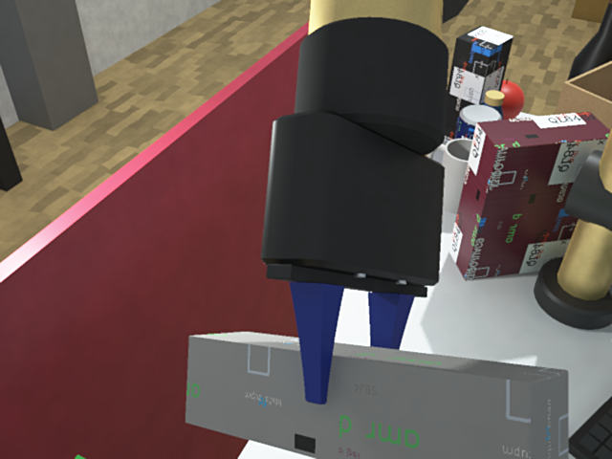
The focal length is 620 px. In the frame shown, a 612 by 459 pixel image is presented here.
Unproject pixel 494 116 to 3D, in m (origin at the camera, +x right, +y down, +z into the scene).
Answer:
(0.300, -0.180, 0.981)

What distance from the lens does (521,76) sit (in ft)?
10.834

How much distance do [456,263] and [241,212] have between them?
1.152 ft

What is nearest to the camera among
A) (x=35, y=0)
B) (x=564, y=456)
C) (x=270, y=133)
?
(x=564, y=456)

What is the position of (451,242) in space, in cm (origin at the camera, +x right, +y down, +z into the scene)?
(21.3, 1.9, 90.2)

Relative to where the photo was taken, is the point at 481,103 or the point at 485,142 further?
the point at 481,103

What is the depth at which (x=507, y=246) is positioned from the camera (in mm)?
841

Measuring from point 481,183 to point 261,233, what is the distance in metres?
0.449

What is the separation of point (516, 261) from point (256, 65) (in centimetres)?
47.7

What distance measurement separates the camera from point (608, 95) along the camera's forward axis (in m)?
0.959

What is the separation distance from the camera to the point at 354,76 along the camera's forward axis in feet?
0.868

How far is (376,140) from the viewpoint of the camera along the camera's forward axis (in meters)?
0.271

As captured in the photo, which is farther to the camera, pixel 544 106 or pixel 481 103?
pixel 544 106

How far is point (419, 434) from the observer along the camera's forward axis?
0.768 ft

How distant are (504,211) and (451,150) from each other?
20.8 centimetres

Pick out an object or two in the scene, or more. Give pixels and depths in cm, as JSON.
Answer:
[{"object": "box", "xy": [377, 402], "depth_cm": 24.7}]

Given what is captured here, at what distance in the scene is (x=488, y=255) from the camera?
2.775 feet

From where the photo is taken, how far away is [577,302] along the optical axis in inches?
31.25
